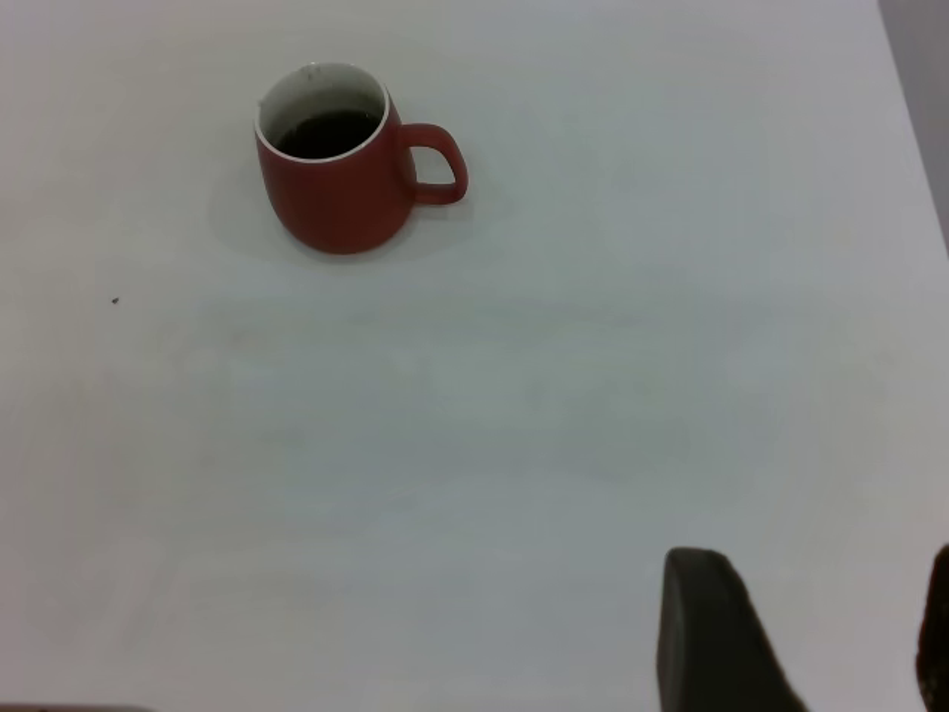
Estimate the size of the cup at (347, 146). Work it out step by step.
Physical size ≈ 10.4 cm
Edges: (303, 67), (396, 232)
Apparent size = √((396 - 303)² + (232 - 67)²) = 189 px
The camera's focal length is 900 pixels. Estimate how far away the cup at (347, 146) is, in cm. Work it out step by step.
Distance from the camera = focal length × physical size / apparent size = 900 × 10.4 / 189 = 49.5 cm
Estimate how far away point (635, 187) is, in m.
0.54
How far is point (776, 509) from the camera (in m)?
0.44
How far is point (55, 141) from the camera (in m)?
0.57
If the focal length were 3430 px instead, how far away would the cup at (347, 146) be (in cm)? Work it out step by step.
Distance from the camera = focal length × physical size / apparent size = 3430 × 10.4 / 189 = 188.7 cm
